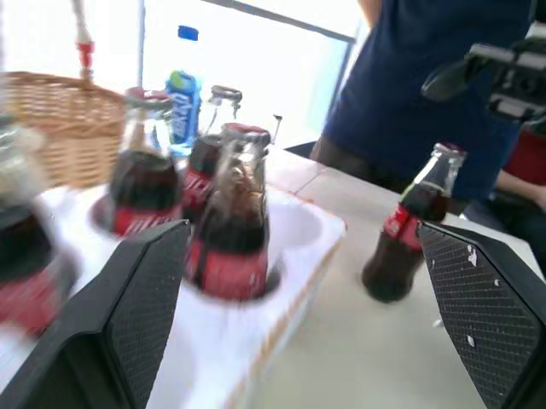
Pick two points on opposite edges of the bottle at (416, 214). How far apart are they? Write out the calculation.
Actual size ≈ 17.5 cm
Edges: (377, 299), (449, 145)
Apparent size = √((449 - 377)² + (299 - 145)²) = 170 px
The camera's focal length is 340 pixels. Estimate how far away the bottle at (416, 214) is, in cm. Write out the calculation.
Distance from the camera = focal length · actual size / apparent size = 340 · 17.5 / 170 = 35.0 cm
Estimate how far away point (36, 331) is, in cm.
16.0
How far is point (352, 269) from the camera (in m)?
0.41
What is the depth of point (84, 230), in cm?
21.2
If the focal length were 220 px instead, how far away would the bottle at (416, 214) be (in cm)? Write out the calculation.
Distance from the camera = focal length · actual size / apparent size = 220 · 17.5 / 170 = 22.6 cm
